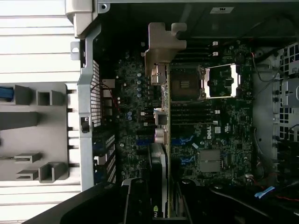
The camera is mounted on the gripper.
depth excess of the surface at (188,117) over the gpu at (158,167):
24.5 centimetres
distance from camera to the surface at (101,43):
28.4 centimetres
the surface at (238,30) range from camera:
33.9 centimetres
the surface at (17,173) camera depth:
36.8 centimetres
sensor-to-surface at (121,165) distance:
37.9 centimetres
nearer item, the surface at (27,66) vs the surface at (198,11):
the surface at (198,11)
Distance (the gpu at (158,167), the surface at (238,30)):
32.8 centimetres
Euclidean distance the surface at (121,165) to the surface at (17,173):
21.0 centimetres
